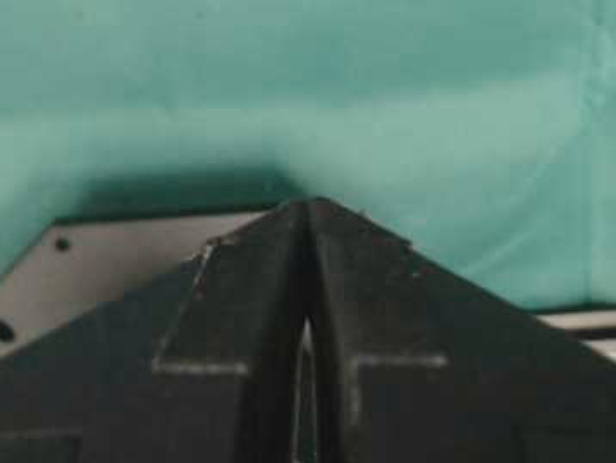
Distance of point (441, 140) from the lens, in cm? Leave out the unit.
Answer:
38.5
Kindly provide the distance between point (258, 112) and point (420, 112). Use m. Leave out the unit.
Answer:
0.055
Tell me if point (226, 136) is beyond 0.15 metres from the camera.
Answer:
yes
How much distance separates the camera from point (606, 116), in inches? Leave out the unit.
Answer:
15.2
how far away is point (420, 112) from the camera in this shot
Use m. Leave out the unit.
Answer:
0.380
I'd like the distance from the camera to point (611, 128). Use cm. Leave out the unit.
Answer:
38.9
